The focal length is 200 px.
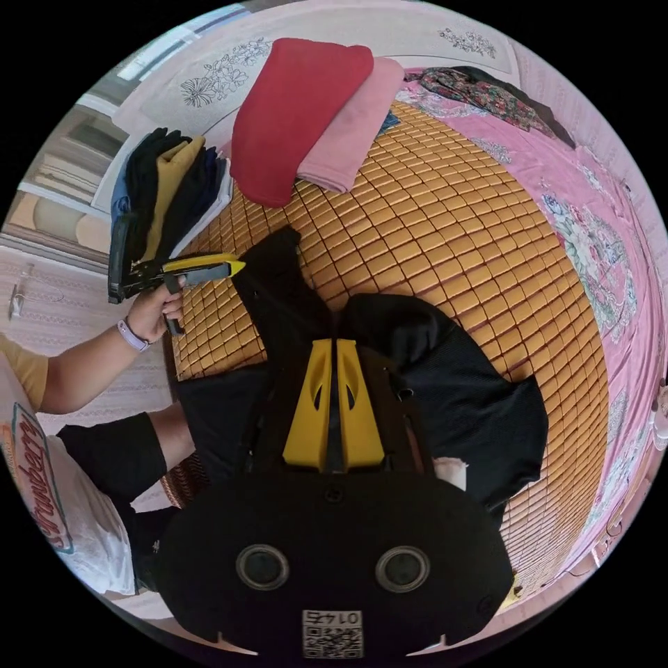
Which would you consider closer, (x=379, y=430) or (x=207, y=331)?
(x=379, y=430)

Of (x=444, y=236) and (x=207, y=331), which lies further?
(x=207, y=331)

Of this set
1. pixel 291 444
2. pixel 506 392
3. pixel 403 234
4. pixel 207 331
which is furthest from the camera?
pixel 207 331

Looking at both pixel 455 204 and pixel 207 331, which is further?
pixel 207 331

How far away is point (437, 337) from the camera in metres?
0.202

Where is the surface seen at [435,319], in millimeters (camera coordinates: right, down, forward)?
(111, -22, 199)

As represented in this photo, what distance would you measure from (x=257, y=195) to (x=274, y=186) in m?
0.032

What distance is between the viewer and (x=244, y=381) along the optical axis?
10.81 inches

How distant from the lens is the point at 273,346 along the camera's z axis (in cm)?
26.2

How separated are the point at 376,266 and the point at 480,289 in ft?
0.447

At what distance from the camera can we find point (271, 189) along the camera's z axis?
240mm

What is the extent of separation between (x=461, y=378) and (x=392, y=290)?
133 millimetres

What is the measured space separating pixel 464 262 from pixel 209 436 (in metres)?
0.515

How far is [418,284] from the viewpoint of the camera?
8.61 inches

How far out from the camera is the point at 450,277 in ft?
0.687

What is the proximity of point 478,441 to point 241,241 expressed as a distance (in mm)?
479

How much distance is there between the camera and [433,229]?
216 millimetres

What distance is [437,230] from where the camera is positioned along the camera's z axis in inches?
8.52

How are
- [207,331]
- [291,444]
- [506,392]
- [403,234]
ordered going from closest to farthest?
[291,444] → [506,392] → [403,234] → [207,331]

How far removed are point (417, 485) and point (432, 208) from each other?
30.6 cm

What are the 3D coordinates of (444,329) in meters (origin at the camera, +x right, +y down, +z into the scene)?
(0.124, -0.011, 0.201)

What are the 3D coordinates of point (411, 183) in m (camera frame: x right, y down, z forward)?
(0.116, -0.237, 0.227)

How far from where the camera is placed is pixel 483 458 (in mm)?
178
